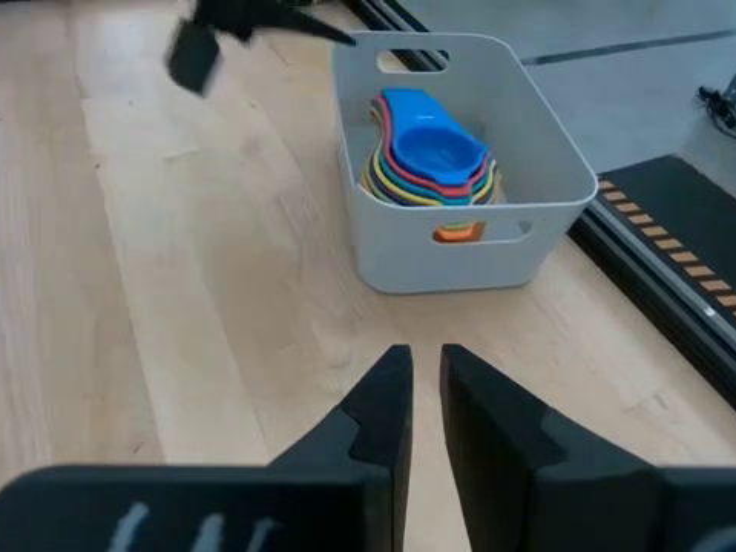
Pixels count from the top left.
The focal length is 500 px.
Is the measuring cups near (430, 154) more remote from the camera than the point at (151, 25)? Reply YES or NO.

NO.

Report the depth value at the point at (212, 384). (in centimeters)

I'd estimate 26.6 centimeters.

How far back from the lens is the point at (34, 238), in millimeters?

318 millimeters or so.

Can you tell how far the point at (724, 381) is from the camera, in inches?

Depth: 11.3 inches.

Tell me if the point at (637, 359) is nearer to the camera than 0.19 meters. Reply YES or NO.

NO.

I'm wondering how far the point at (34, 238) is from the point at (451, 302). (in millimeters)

It's about 269 millimeters.

